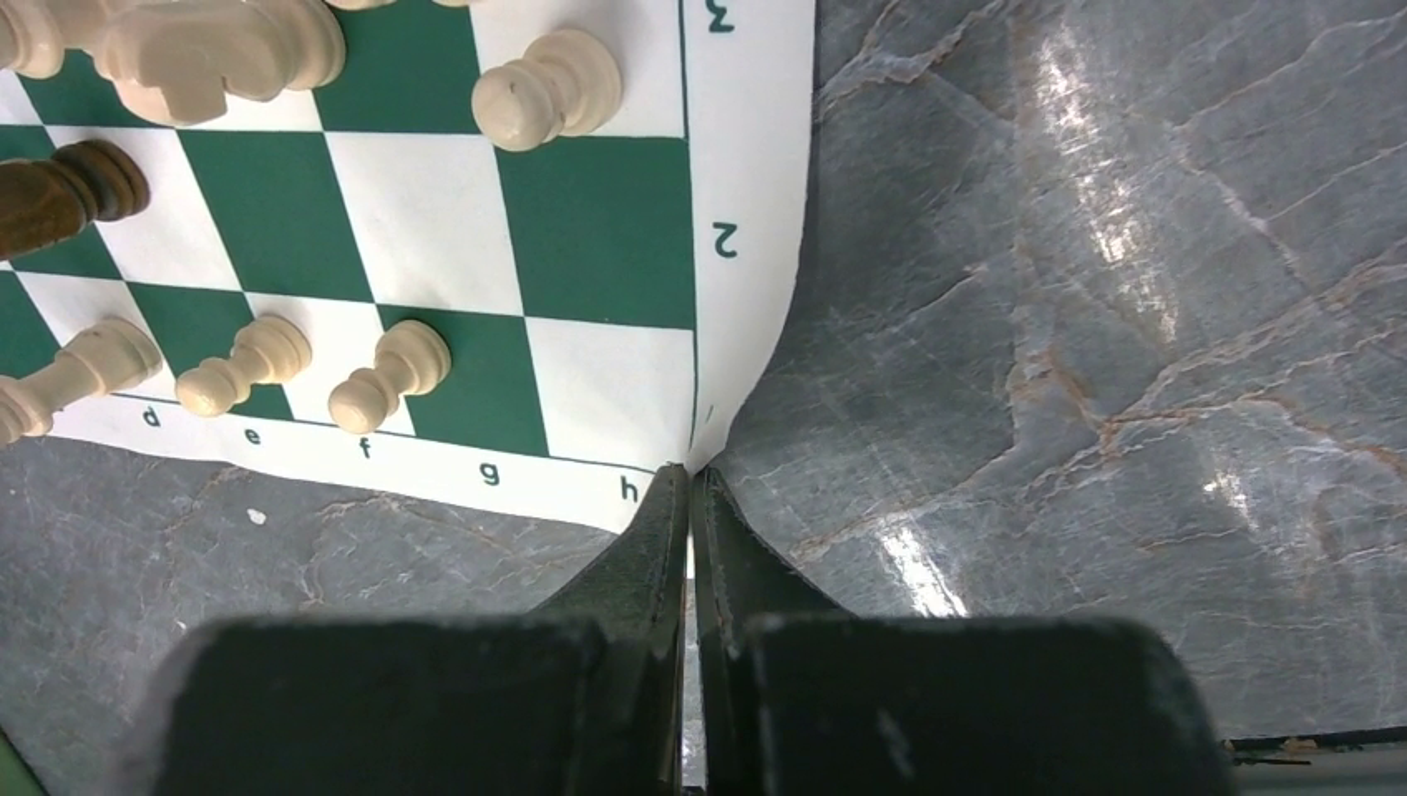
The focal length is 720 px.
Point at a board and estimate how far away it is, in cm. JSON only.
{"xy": [588, 256], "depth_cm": 13.9}
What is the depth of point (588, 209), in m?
0.134
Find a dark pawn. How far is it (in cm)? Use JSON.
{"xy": [75, 189], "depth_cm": 14.8}
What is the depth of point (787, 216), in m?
0.125
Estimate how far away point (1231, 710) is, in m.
0.159
